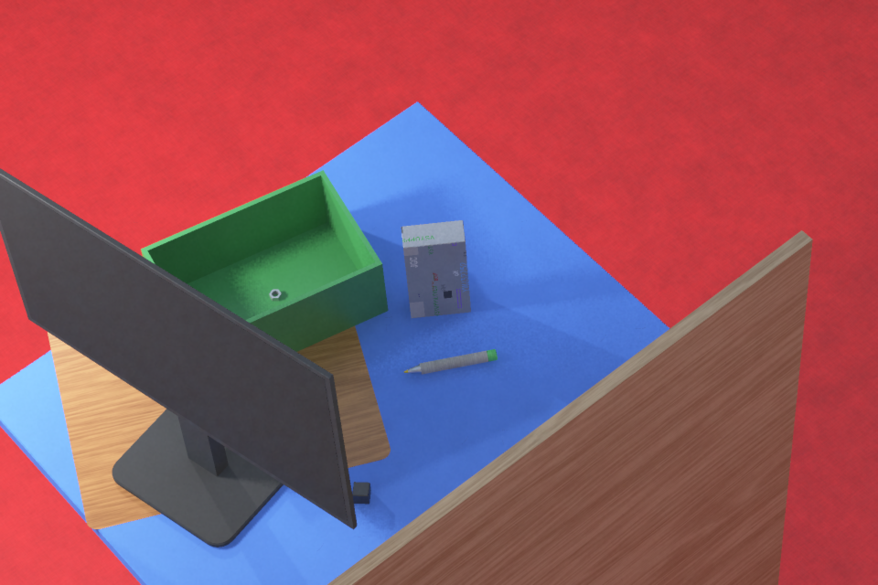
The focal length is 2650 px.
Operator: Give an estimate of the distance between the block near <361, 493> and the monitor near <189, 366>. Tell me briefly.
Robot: About 0.36 metres.
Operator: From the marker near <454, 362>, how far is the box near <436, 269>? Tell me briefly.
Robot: Roughly 0.14 metres in a straight line.
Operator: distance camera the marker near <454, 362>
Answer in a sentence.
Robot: I'd estimate 3.88 metres.
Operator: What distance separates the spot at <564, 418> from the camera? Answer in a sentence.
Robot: The depth is 3.29 metres.
